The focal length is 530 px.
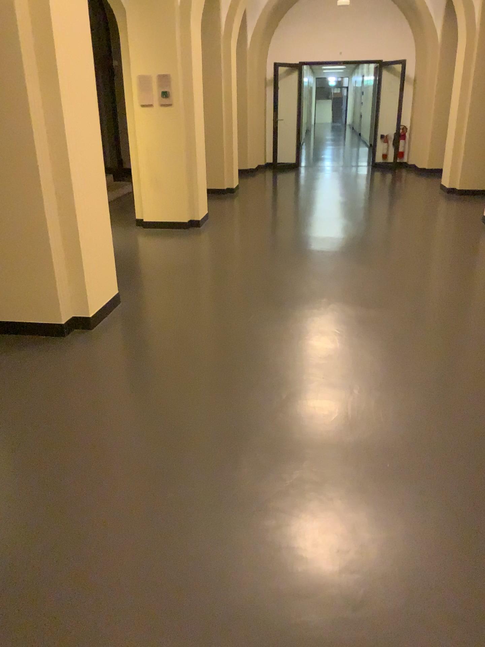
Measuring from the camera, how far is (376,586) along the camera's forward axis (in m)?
1.67

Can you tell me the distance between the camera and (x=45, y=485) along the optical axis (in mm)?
2123

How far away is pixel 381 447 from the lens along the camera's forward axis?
7.67 ft

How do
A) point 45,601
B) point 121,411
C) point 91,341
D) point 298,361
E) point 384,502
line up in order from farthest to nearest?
1. point 91,341
2. point 298,361
3. point 121,411
4. point 384,502
5. point 45,601

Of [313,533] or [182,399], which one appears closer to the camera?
[313,533]

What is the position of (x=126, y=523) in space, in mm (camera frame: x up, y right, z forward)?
(-745, -415, 1927)

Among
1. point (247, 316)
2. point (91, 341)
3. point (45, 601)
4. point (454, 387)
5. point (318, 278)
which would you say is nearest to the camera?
point (45, 601)

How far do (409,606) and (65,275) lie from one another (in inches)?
107

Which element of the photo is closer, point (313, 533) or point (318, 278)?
point (313, 533)

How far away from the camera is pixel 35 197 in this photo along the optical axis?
3199mm

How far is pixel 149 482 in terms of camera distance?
2133 millimetres

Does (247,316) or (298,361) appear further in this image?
(247,316)

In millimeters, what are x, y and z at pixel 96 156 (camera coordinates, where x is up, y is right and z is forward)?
(1067, -973, 3574)

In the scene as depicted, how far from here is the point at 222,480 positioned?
2.15 meters

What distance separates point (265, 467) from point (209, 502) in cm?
30

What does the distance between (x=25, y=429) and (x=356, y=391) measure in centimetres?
164

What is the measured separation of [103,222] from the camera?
12.3 feet

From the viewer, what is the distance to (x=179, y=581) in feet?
5.56

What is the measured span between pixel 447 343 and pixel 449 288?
1.09m

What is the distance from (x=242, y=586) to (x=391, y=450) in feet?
3.12

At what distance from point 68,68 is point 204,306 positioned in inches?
69.9

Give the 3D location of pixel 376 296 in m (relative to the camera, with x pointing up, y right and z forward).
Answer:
(0.16, 1.05, 4.15)

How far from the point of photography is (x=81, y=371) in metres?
3.01
